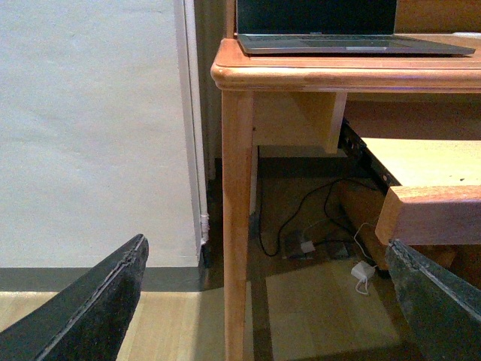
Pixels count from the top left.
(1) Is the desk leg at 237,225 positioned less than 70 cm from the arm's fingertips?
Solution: yep
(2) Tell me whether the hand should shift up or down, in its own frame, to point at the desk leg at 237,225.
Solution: down
